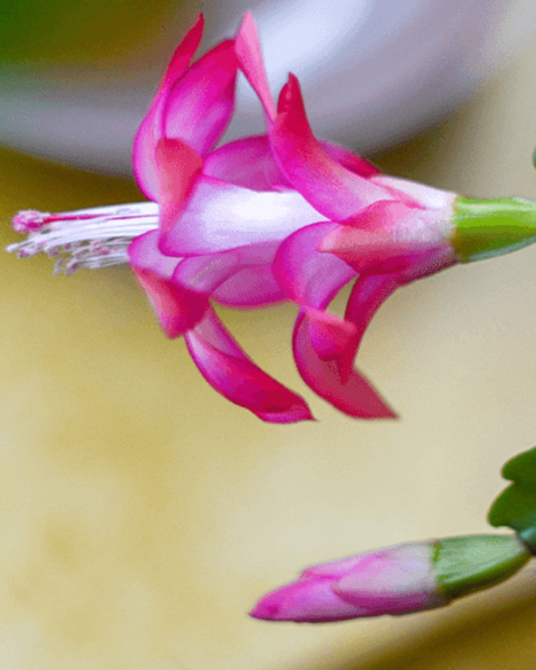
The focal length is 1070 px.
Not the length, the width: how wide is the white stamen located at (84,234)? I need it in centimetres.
Close to 0.9 centimetres.
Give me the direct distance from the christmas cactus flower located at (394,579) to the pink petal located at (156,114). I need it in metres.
Around 0.076 metres, point to point.
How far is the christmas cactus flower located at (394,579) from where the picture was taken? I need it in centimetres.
Close to 16.0 centimetres.
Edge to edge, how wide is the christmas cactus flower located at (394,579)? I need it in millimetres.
10 millimetres or so.
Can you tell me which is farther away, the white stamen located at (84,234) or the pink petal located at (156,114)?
The more distant is the white stamen.
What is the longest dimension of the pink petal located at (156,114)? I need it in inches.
0.9 inches end to end.
